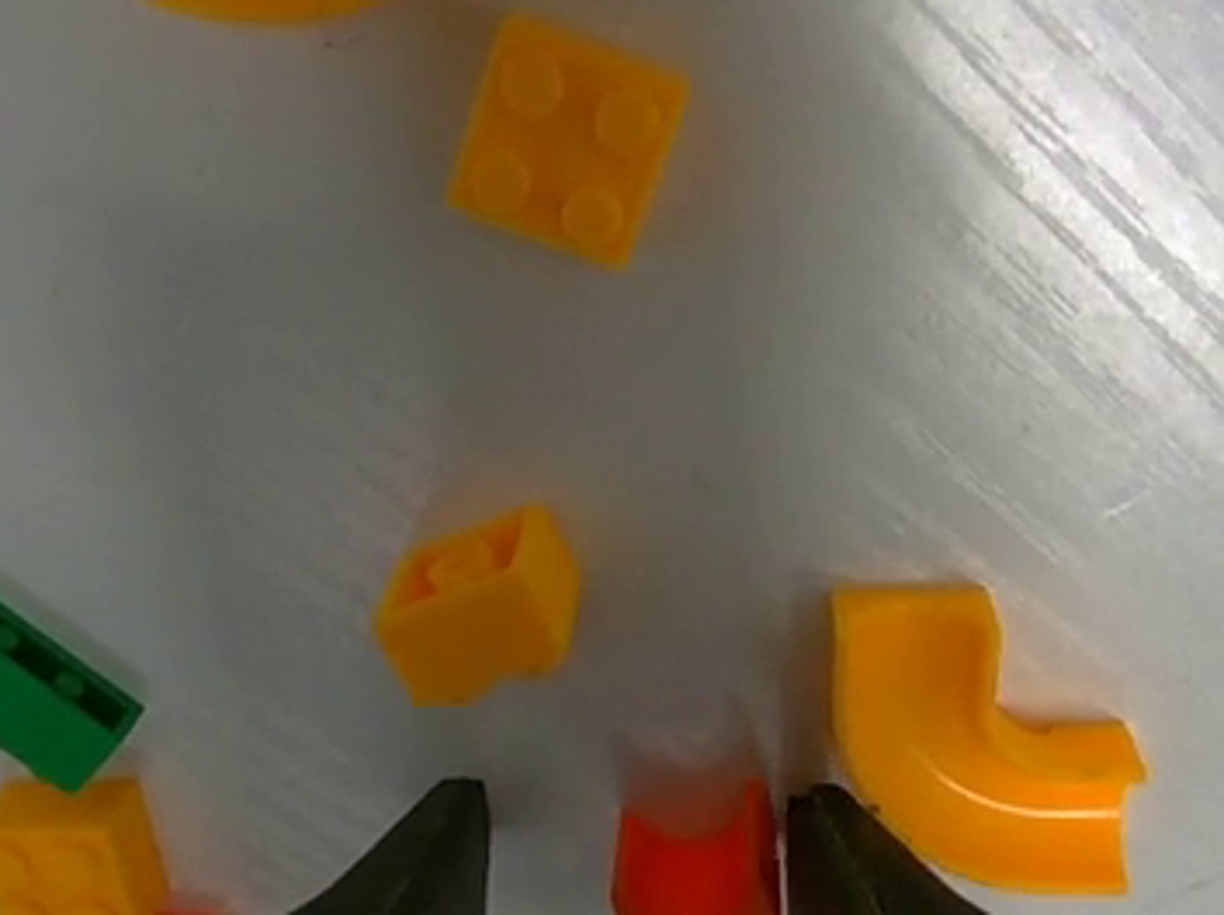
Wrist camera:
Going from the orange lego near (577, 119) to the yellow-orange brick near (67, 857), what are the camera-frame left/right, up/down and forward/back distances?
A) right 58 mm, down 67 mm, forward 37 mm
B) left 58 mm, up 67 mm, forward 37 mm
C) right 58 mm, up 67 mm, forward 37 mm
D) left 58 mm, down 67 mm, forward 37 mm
D

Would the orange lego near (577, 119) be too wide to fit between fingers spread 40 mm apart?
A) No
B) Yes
A

